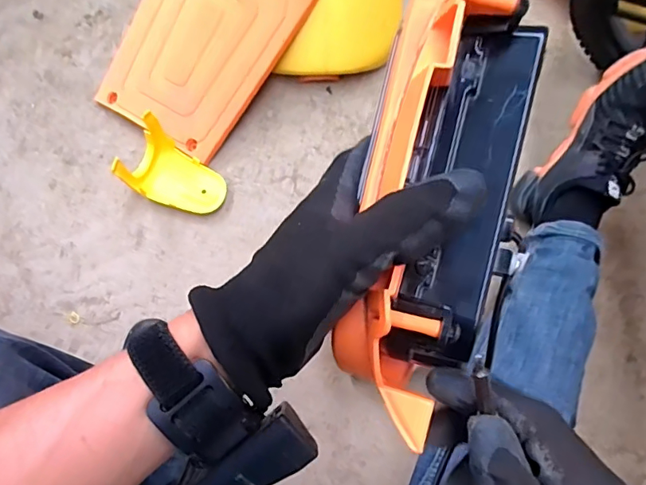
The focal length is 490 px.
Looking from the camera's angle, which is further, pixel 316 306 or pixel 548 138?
pixel 548 138

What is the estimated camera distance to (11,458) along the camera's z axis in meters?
0.177

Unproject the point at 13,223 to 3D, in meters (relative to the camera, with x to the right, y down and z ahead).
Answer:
(-0.508, -0.032, 0.739)

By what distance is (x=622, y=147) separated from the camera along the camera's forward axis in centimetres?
68.5

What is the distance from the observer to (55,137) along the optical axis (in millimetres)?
799

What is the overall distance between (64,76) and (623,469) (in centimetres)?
107.4

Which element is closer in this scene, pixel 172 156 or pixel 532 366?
pixel 532 366

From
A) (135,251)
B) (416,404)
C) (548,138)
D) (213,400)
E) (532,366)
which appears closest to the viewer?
(213,400)

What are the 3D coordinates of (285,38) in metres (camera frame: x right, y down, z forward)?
(-0.066, -0.323, 0.812)

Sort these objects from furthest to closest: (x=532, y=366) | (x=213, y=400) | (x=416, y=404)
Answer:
(x=532, y=366), (x=416, y=404), (x=213, y=400)

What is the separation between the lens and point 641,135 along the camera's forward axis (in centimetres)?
68.6

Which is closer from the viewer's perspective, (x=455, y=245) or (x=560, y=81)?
(x=455, y=245)

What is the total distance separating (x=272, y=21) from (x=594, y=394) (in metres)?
0.749

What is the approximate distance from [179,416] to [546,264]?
57.0cm

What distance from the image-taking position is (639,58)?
0.682m

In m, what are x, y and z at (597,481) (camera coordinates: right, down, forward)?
(0.119, 0.106, 0.224)

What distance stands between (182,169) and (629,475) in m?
0.789

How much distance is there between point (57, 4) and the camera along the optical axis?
872 mm

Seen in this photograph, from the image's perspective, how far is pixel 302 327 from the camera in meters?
0.209

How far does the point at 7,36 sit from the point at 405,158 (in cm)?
95.3

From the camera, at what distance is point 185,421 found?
199mm

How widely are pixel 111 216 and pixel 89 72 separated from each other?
286 millimetres

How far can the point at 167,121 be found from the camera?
2.612ft
